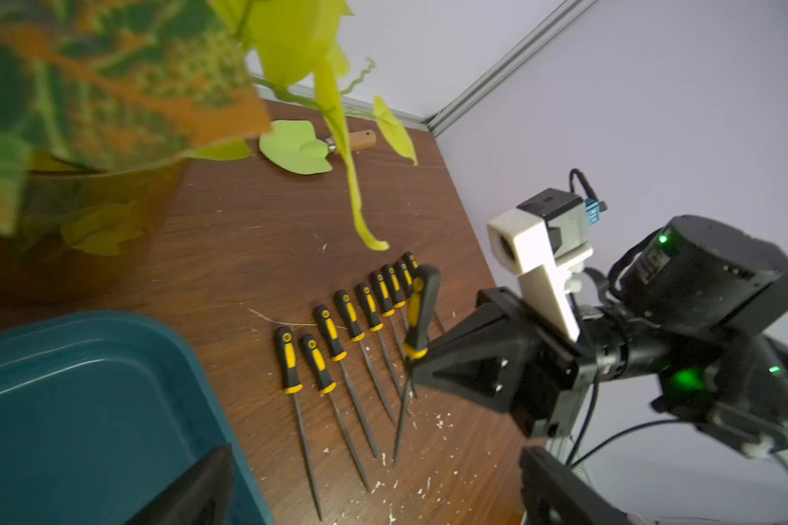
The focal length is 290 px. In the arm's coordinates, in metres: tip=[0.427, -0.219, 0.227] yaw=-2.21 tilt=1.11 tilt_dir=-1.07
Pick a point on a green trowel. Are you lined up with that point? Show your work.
Green trowel: pixel (291, 146)
Going straight down, the gripper lands at: (203, 450)
Gap right in the picture ≈ 0.021 m
Gap up in the picture ≈ 0.332 m
Picture right, in the arm's axes = (cos(yaw), sin(yaw)) = (cos(-2.21), sin(-2.21)) = (-0.597, -0.803)
Picture up, in the arm's axes = (-sin(yaw), cos(yaw)) = (0.803, -0.597)
Move = gap right × picture right + gap up × picture up = 0.021 × (-0.597, -0.803) + 0.332 × (0.803, -0.597) = (0.254, -0.215) m
Target = tip + move = (0.427, -0.219) + (0.254, -0.215) = (0.681, -0.434) m
Distance to move = √(0.254² + (-0.215)²) = 0.333 m
Lined up (within 0.02 m)? 0.333 ≥ 0.02, so no
